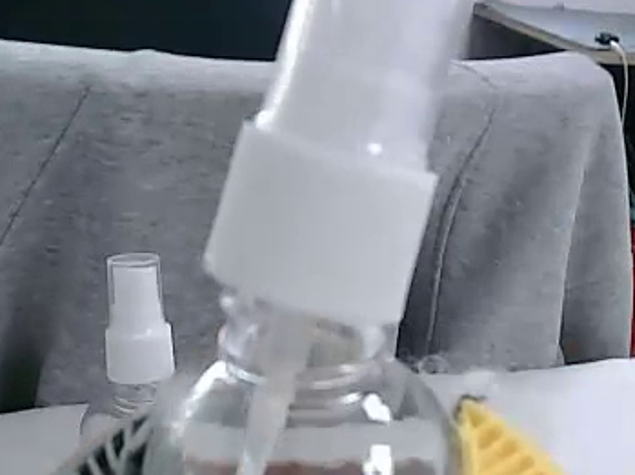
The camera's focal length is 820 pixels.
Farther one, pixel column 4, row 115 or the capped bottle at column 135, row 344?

Pixel column 4, row 115.

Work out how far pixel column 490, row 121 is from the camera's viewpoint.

46.0 centimeters.

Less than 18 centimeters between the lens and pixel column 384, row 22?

Yes.

